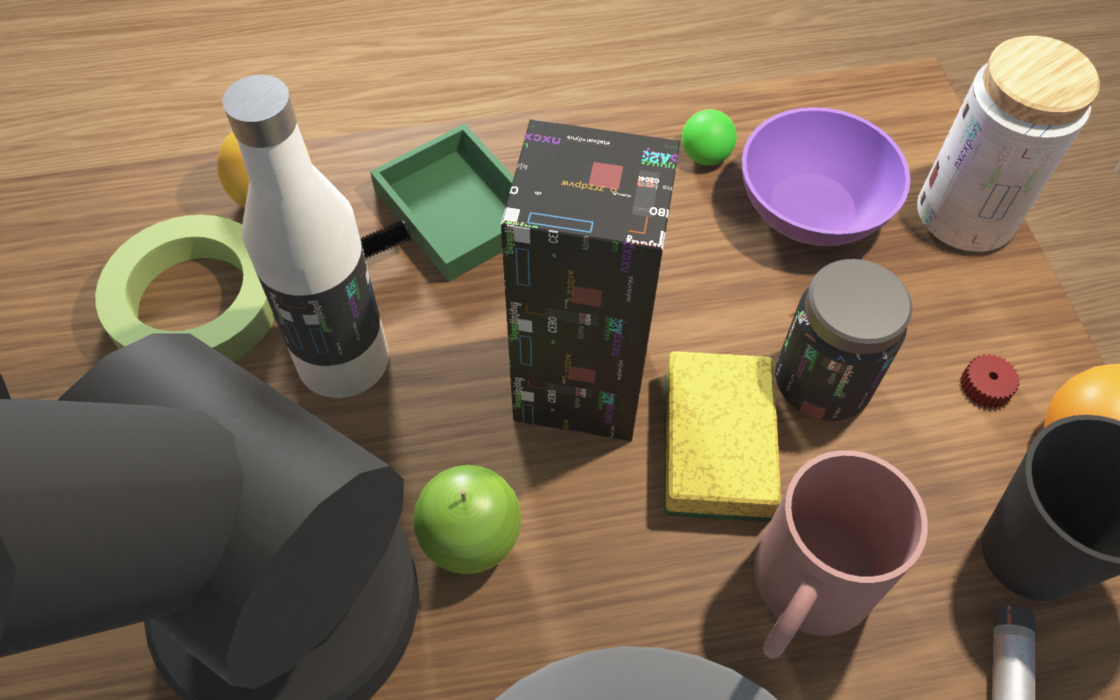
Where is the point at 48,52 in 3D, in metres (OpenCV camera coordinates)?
(-0.962, -0.560, 1.895)

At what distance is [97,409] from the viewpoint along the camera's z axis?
35.4cm

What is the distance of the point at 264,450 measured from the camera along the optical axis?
1.335ft

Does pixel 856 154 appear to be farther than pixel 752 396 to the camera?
Yes

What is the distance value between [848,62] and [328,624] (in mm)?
1714

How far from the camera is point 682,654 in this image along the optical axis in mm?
540

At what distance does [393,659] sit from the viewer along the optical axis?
54.0 centimetres

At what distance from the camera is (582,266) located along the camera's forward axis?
0.48 metres

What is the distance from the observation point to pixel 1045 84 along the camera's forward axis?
0.60m

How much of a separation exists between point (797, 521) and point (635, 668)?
0.447 ft

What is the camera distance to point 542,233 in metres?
0.47

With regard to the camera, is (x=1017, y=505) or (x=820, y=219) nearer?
(x=1017, y=505)

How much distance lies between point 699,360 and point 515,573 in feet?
0.57

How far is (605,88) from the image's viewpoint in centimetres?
186.0

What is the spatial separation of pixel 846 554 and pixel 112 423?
0.41 meters

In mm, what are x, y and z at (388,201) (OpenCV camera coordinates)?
(-122, -106, 718)

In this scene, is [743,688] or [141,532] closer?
[141,532]

